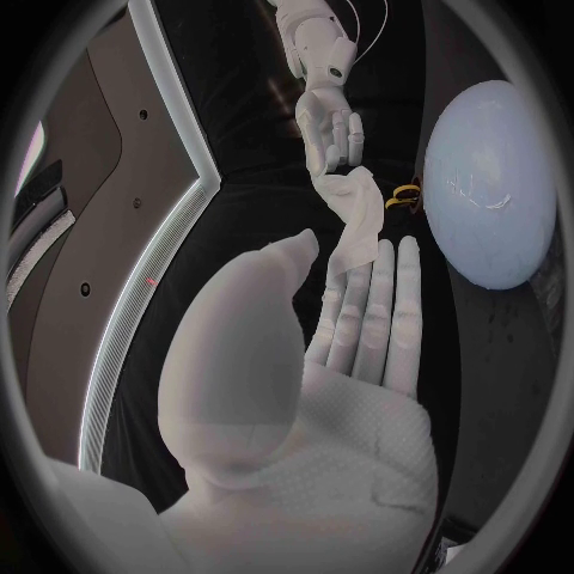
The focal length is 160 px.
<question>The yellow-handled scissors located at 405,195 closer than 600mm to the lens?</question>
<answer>yes</answer>
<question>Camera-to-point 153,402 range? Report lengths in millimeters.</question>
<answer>689mm</answer>
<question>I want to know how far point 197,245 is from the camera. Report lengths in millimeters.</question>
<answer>1170mm</answer>
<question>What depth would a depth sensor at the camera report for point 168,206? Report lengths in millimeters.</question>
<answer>1093mm</answer>
